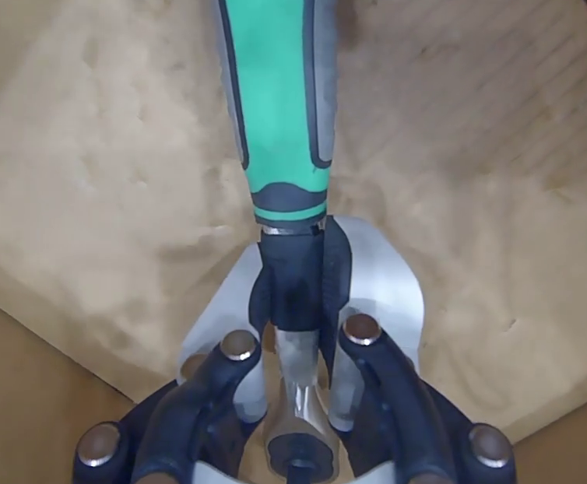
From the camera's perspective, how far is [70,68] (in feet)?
0.48

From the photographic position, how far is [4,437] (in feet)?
0.58

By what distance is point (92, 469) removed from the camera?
72 millimetres

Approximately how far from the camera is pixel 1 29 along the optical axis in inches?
5.55

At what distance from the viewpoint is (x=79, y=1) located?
0.14 metres

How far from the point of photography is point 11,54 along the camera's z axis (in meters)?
0.14

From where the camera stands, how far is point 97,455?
0.07 metres

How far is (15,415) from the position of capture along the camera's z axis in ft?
0.61

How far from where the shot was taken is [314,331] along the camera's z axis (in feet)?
0.40
